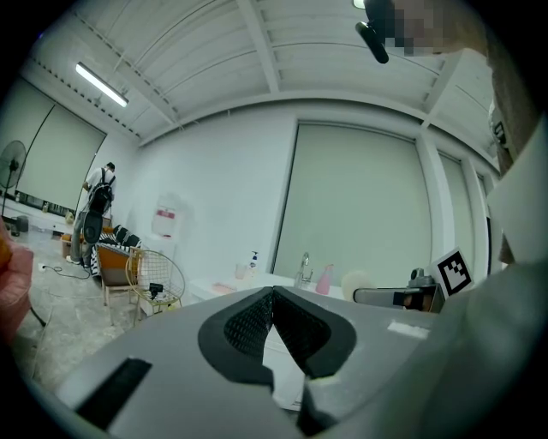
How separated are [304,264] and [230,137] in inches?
65.96

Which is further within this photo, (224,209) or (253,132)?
(253,132)

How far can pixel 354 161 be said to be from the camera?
117.0cm

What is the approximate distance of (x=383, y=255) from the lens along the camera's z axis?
93.5cm

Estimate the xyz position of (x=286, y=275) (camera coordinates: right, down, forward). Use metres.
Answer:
(0.117, 0.491, 1.086)

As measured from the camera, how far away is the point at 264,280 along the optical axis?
2.914 feet

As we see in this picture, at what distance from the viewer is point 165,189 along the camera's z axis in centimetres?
157.9

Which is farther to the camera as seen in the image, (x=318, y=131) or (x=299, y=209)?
(x=318, y=131)

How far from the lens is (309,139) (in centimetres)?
135.0

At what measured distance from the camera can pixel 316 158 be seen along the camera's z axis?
1.275 metres

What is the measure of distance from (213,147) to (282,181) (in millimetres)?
1115

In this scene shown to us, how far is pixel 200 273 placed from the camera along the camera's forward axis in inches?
44.30

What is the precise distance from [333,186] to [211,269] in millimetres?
1408

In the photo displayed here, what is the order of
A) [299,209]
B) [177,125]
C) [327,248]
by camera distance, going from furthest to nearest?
[177,125], [299,209], [327,248]

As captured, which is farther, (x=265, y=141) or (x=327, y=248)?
(x=265, y=141)

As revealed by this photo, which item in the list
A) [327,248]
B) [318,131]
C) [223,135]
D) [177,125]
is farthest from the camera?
[177,125]

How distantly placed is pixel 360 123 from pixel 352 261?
5.348 feet

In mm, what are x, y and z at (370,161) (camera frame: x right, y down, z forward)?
(1047, -632, 1131)

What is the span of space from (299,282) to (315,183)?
90.9 centimetres

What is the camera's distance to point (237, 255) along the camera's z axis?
1.075 meters

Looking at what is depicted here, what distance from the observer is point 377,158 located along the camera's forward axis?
1.120 m

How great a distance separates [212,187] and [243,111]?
1277 millimetres

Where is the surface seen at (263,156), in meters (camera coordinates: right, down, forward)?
(-0.101, -0.657, 1.251)
